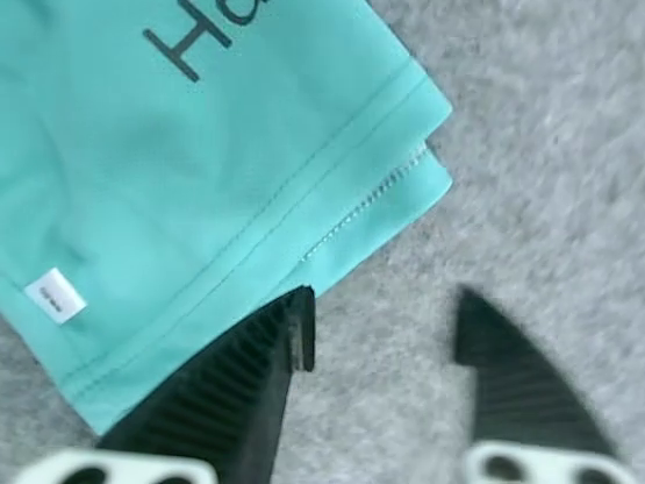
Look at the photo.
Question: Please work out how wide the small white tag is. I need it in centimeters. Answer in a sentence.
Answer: A grasp on the small white tag requires a jaw opening of about 1.6 cm.

